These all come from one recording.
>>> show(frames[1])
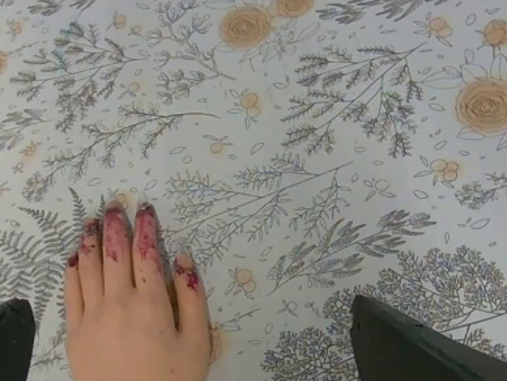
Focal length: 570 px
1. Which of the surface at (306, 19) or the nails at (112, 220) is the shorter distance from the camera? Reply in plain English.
It looks like the nails at (112, 220) is nearer.
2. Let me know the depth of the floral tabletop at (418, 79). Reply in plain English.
That's 15.8 inches.
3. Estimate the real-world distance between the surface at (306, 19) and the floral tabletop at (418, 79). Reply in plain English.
Around 3.8 inches.
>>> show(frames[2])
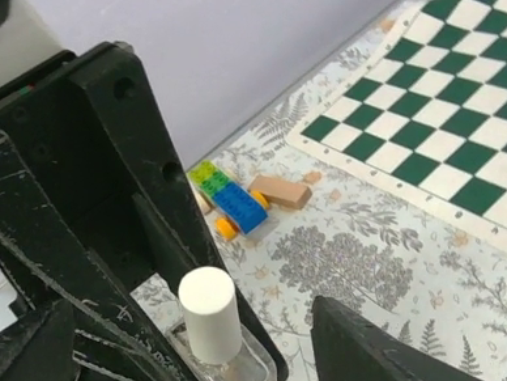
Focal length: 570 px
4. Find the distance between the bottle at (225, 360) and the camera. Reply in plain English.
The depth is 6.6 inches.
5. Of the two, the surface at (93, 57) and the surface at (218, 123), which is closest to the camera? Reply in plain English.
The closer one is the surface at (93, 57).
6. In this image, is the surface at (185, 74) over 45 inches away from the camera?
Nope
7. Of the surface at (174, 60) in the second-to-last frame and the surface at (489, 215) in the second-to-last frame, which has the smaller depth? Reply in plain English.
The surface at (489, 215) in the second-to-last frame is closer.
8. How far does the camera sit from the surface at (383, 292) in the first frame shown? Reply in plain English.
The depth is 13.7 inches.
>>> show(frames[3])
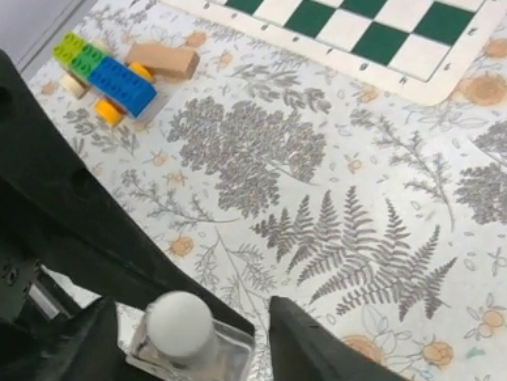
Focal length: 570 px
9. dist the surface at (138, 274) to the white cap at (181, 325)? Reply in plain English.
Approximately 1.2 inches.
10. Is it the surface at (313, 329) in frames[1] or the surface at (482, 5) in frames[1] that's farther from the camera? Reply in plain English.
That's the surface at (482, 5) in frames[1].
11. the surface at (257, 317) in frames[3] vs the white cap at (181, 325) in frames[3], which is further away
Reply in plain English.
It would be the surface at (257, 317) in frames[3].
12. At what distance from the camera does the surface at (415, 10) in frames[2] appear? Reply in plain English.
Depth: 30.2 inches.
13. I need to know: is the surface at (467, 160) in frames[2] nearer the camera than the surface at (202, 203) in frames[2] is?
Yep
